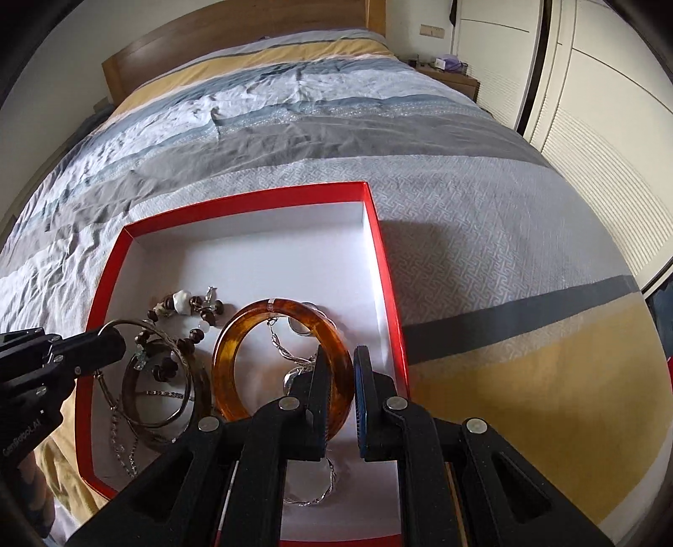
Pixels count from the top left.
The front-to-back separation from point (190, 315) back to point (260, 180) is 0.069 meters.
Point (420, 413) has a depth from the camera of 0.072 meters.
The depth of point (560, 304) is 0.143 meters.
